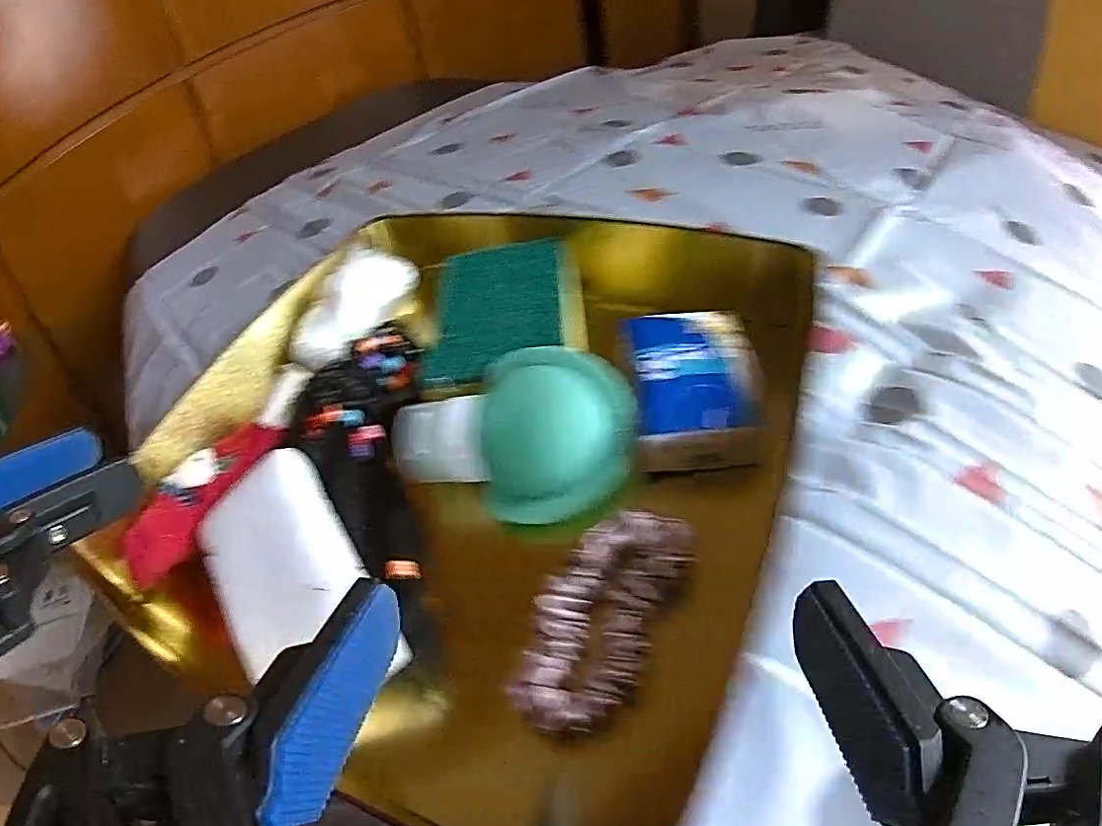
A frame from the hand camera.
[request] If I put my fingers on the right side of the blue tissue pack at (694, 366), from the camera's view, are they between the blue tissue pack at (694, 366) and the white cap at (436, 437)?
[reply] No.
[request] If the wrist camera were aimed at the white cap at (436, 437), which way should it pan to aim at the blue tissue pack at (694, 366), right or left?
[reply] Right.
